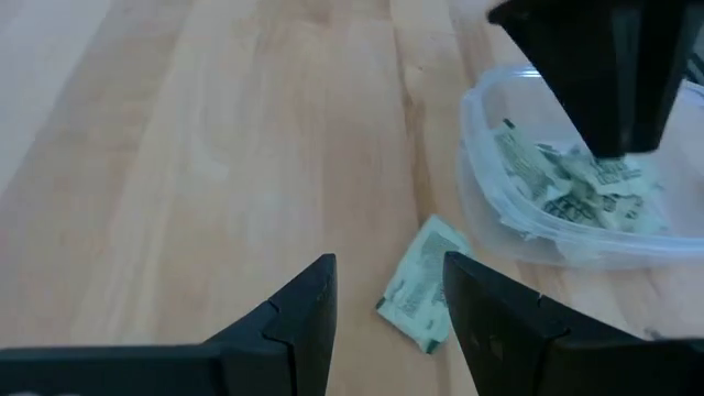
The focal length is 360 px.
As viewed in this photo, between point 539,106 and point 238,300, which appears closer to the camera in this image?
point 238,300

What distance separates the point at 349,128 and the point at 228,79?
3.13 inches

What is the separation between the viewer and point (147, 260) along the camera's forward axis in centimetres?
15.1

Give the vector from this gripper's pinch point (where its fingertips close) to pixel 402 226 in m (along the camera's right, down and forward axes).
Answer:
(0.013, -0.007, 0.066)

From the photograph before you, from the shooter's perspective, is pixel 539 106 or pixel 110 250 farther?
pixel 539 106

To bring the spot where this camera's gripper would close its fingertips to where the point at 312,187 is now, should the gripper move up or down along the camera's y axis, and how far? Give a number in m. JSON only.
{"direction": "up", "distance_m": 0.027}

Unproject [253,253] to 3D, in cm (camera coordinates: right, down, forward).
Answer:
(-4.5, 2.3, 15.9)

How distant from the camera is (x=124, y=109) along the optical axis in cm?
19.1

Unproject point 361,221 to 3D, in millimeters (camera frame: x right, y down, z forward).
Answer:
(3, 9, 174)

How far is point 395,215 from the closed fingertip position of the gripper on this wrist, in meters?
0.071

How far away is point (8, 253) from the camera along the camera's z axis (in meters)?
0.145

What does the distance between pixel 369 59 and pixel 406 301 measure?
16.5cm

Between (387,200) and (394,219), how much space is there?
11 millimetres

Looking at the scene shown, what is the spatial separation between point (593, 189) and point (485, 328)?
140mm

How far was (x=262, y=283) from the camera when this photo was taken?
6.00 inches

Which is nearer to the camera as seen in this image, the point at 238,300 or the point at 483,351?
the point at 483,351

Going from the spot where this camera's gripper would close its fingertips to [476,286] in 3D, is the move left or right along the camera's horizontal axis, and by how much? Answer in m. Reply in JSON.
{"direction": "right", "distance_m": 0.018}

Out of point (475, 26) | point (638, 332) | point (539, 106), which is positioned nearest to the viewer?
point (638, 332)

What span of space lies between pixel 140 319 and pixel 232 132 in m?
0.101

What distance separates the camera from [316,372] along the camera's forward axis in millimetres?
77

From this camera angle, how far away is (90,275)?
14.4cm

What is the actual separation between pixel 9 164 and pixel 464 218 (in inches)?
8.69

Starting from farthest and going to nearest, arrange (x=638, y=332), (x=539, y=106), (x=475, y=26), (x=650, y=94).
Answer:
(x=475, y=26) → (x=539, y=106) → (x=638, y=332) → (x=650, y=94)

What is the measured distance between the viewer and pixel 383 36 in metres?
0.257

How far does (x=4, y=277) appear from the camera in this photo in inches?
5.50

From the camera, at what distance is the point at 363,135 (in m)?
0.203

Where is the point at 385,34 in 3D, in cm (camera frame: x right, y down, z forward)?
(2.2, -12.2, 25.8)
